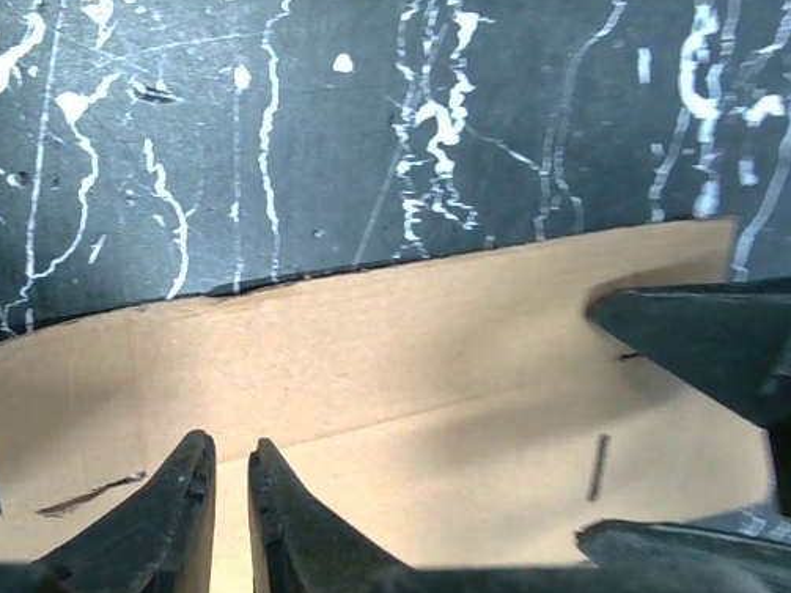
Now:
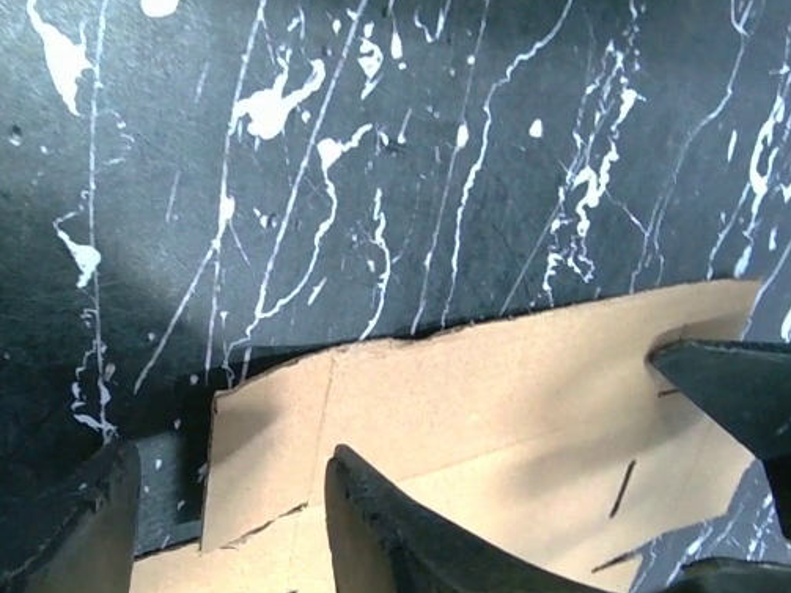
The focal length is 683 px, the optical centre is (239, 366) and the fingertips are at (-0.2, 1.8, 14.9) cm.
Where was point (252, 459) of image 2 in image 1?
[52, 424]
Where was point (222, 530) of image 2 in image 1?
[26, 496]
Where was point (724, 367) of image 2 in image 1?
[671, 315]
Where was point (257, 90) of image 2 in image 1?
out of view
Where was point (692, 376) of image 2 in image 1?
[639, 330]
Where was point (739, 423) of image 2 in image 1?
[713, 382]
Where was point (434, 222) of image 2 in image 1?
[231, 171]
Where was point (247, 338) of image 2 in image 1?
[24, 300]
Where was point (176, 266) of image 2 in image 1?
out of view
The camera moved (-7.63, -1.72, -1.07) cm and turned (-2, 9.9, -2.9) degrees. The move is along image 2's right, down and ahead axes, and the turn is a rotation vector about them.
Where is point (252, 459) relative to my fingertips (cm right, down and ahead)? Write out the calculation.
Same point in image 1: (52, 424)
Lens distortion: small
Without the rotation = (52, 424) rotated by (2, -9.9, 2.9) degrees = (-84, 390)
Disparity in x = -84 − 252 = -336 px
Pixels from centre = -84 − 239 = -323 px
Depth = (focal length × move right − pixels from centre × move ahead) ÷ disparity = (683 × (-7.63) − (-323) × (-1.07)) ÷ (-336) = (-5211.29 − 345.61) ÷ (-336) = -5556.9 ÷ (-336) = 16.5 cm
Right of the camera = (x − centre x) × depth ÷ focal length = (252 − 239) × 16.5 ÷ 683 = 0.3 cm
Down from the camera = (y − centre y) × depth ÷ focal length = (459 − 366) × 16.5 ÷ 683 = 2.2 cm
Offset = (right, down, depth) − fingertips = (0.3, 2.2, 16.5) − (-0.2, 1.8, 14.9) = (0.5, 0.4, 1.6) cm
Is that point where the fingertips would close? maybe
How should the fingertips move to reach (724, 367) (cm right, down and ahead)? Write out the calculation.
Same point in image 1: (671, 315)
Lens distortion: small
Without the rotation = (671, 315) rotated by (2, -9.9, 2.9) degrees = (524, 314)
Disparity in x = 524 − 724 = -200 px
Pixels from centre = 524 − 239 = 285 px
Depth = (focal length × move right − pixels from centre × move ahead) ÷ disparity = (683 × (-7.63) − 285 × (-1.07)) ÷ (-200) = (-5211.29 − (-304.95)) ÷ (-200) = -4906.34 ÷ (-200) = 24.5 cm
Right of the camera ≈ 17.7 cm
Down from the camera ≈ 0.0 cm
Offset = (right, down, depth) − fingertips = (17.7, 0.0, 24.5) − (-0.2, 1.8, 14.9) = (17.9, -1.8, 9.6) cm
Is that point where the fingertips would close? no
